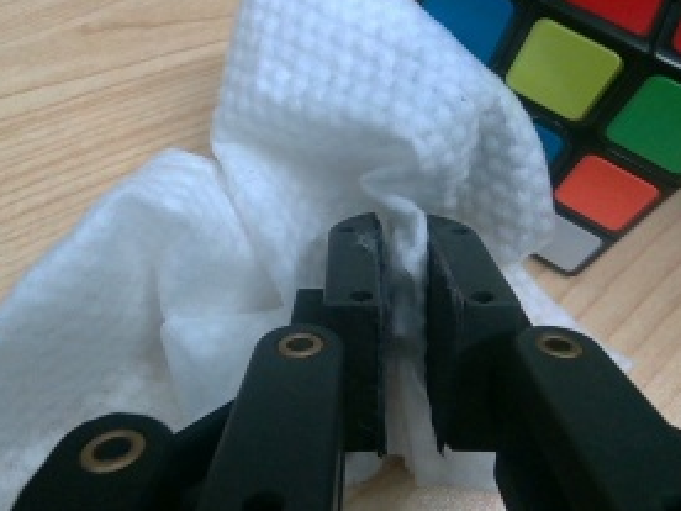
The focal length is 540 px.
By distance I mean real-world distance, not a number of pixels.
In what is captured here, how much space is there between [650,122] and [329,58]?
56mm

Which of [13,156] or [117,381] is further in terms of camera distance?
[13,156]

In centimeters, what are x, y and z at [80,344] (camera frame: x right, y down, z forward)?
(-4.3, 1.4, 8.8)

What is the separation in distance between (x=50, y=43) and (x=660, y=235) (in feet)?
0.53

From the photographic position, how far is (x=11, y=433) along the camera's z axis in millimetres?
83

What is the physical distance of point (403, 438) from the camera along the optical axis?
89 millimetres

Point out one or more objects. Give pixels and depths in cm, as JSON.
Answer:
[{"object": "cube", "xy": [627, 60], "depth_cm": 8.5}, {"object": "crumpled white wipe", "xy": [319, 171], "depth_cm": 9.2}]

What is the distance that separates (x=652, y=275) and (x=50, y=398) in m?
0.13

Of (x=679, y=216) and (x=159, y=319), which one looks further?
(x=679, y=216)

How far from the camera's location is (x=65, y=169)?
119 mm

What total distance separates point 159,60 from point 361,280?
9.7cm

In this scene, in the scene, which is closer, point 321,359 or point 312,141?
point 321,359

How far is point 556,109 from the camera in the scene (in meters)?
0.09

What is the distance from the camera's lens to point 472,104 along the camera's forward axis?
8.0 cm

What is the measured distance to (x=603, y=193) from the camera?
0.10 metres

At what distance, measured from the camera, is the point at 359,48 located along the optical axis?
0.266ft

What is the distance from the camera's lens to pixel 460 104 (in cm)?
8.0

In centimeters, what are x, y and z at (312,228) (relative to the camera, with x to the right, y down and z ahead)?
(-0.5, -0.5, 9.4)
